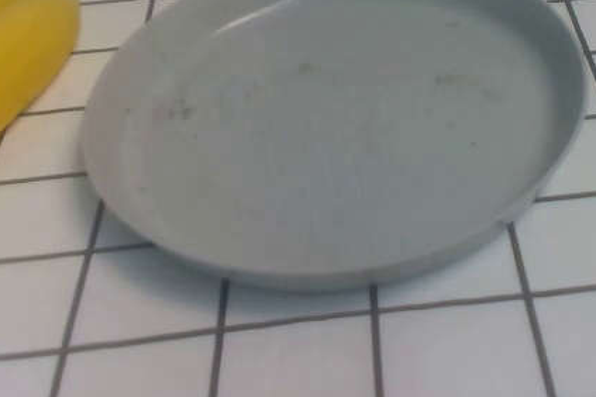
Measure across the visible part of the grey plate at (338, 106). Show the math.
Physical span ≈ 18.5 cm
Opposite edges: (83, 119), (582, 119)
Apparent span = 582 - 83 = 499 px
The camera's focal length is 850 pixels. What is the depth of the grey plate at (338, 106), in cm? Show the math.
Depth = focal length * physical span / apparent span = 850 * 18.5 / 499 = 31.5 cm
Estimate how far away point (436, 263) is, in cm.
27.2
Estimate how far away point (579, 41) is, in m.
0.374
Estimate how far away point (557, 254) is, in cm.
28.3
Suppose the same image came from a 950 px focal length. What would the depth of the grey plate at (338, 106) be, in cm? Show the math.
Depth = focal length * physical span / apparent span = 950 * 18.5 / 499 = 35.2 cm
